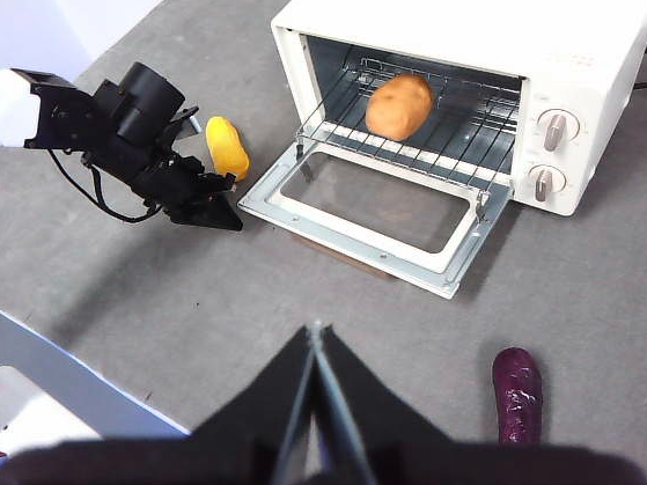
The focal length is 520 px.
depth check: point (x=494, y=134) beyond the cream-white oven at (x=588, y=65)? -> yes
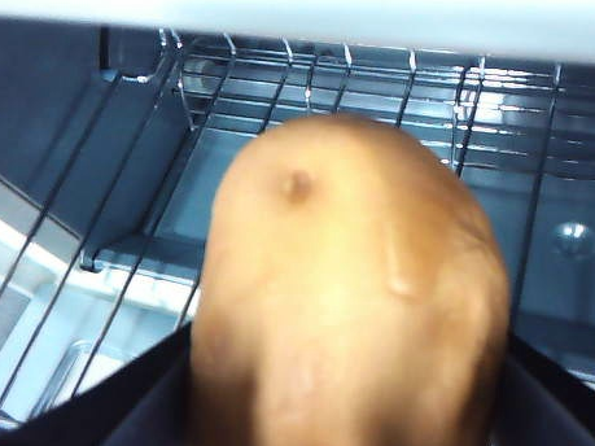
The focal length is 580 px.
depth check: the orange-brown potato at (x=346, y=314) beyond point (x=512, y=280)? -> no
